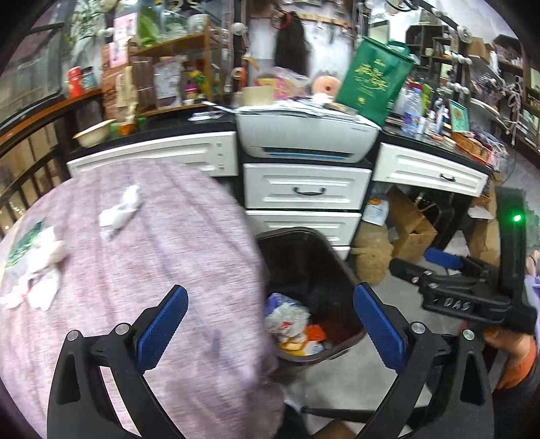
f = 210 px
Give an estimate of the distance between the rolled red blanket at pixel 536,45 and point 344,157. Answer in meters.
I can't see the rolled red blanket here.

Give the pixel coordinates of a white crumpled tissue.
122,209

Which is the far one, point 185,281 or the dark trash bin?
The dark trash bin.

